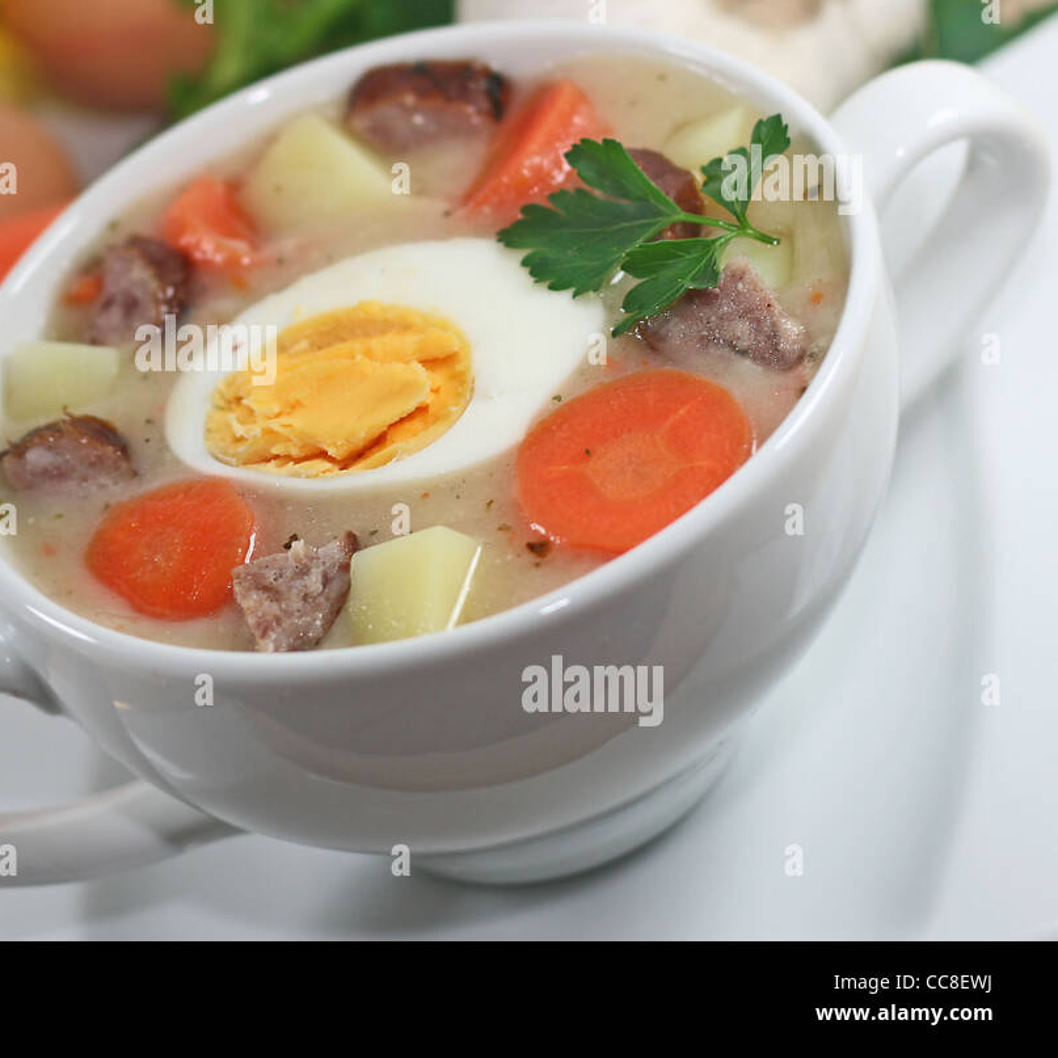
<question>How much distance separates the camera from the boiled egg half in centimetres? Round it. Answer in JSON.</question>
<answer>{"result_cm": 31}</answer>
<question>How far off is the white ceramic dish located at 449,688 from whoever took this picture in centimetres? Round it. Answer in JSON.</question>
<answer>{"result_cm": 27}</answer>
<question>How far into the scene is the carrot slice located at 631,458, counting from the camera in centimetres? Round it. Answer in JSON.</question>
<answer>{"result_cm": 29}</answer>
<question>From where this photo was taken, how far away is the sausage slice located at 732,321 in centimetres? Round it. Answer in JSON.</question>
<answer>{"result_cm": 29}</answer>
